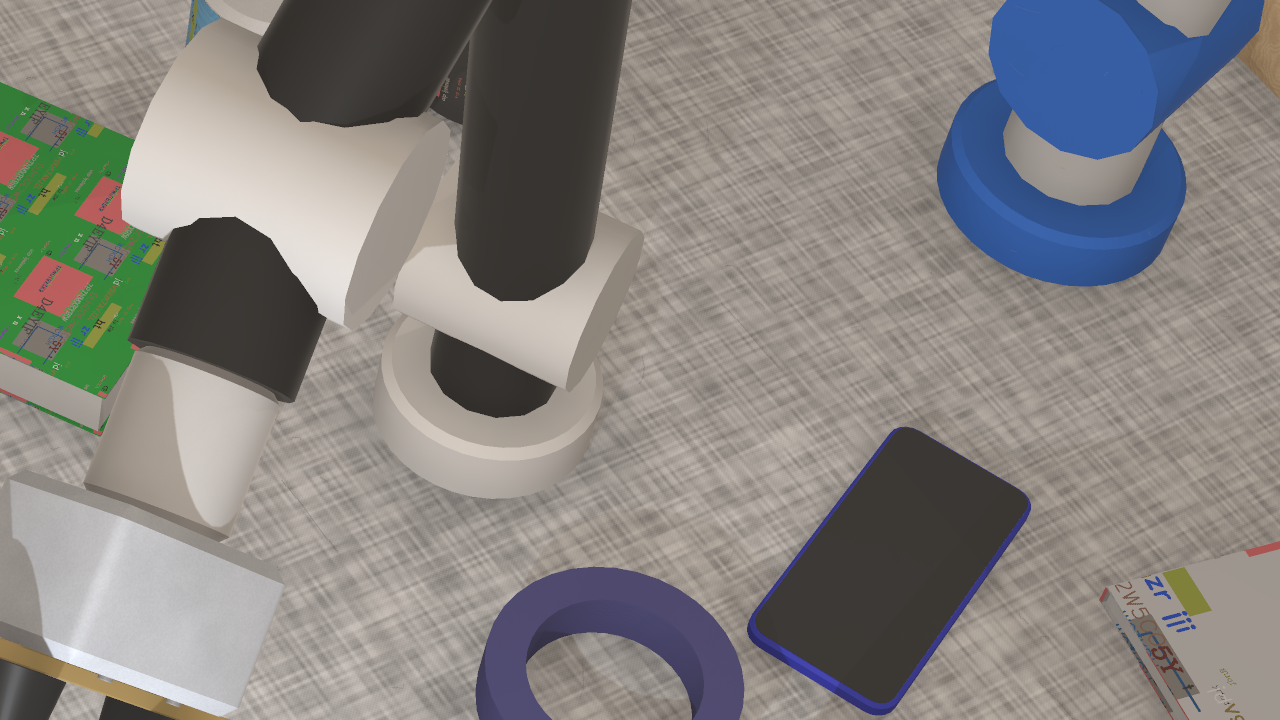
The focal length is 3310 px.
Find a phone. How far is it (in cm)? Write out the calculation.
Position in the image: (889, 570)
Edges: (823, 522), (957, 616)
Size in pixels = √((957 - 823)² + (616 - 522)²) = 164 px
Physical size ≈ 7.3 cm
Depth = focal length · physical size / size in pixels = 3310 · 7.3 / 164 = 147.3 cm
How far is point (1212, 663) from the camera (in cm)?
147.0
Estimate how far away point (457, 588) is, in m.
1.43
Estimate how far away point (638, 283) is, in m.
1.56
